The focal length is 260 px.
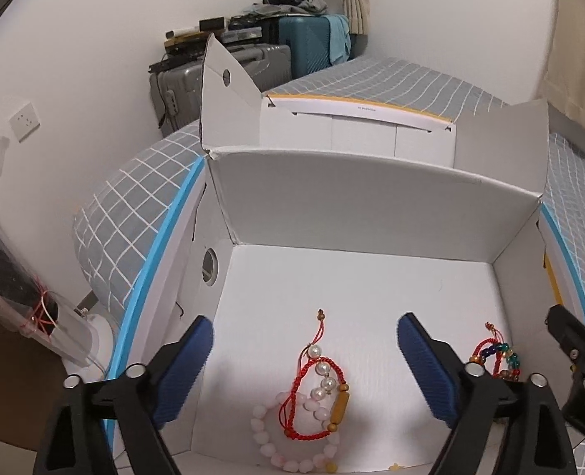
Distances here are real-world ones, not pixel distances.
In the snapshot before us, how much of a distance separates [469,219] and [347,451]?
242 mm

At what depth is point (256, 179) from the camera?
8.30 inches

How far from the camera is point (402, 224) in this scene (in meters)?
0.23

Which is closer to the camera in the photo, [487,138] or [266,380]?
[266,380]

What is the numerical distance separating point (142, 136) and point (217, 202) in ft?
2.50

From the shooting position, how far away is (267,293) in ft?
0.81

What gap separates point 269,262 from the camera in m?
0.27

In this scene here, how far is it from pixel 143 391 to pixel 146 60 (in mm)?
928

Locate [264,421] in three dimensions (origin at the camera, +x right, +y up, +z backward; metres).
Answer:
(-0.025, -0.150, -0.170)

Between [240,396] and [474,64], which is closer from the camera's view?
[240,396]

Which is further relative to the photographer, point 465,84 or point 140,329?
point 465,84

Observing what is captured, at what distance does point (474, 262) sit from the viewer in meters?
0.26

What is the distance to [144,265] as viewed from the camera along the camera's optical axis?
129 millimetres

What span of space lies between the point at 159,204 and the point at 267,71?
0.65 meters

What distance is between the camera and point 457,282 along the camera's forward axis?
245mm

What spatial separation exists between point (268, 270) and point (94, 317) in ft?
3.13

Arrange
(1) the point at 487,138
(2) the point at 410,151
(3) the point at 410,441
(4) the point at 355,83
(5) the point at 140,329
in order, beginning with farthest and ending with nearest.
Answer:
1. (4) the point at 355,83
2. (2) the point at 410,151
3. (1) the point at 487,138
4. (3) the point at 410,441
5. (5) the point at 140,329

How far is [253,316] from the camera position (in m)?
0.23

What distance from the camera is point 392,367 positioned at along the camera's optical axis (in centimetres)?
19.4

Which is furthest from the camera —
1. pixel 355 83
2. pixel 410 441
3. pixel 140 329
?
pixel 355 83

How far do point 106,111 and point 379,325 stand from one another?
0.91 metres

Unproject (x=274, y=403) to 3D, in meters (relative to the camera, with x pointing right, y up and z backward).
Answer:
(-0.017, -0.136, -0.179)

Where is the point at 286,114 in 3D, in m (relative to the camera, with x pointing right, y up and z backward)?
(-0.012, 0.204, -0.391)
